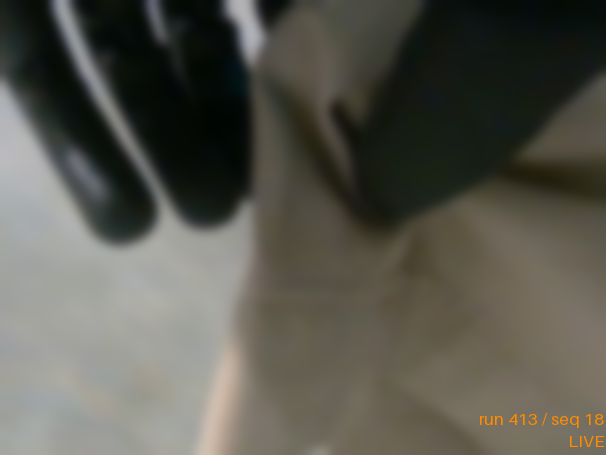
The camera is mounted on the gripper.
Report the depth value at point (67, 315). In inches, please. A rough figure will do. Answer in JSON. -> {"result_in": 28}
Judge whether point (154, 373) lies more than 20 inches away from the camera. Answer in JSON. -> {"result": true}
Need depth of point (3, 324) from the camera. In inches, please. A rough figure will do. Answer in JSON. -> {"result_in": 28}
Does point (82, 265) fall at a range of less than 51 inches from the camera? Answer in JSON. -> {"result": true}
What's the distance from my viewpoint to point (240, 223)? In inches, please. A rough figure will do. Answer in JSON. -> {"result_in": 31}
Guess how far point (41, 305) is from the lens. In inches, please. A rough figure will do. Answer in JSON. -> {"result_in": 28}
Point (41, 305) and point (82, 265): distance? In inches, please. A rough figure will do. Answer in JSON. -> {"result_in": 3}
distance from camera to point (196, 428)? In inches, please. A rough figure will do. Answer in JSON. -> {"result_in": 29}
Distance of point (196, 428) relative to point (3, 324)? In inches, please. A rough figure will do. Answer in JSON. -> {"result_in": 11}
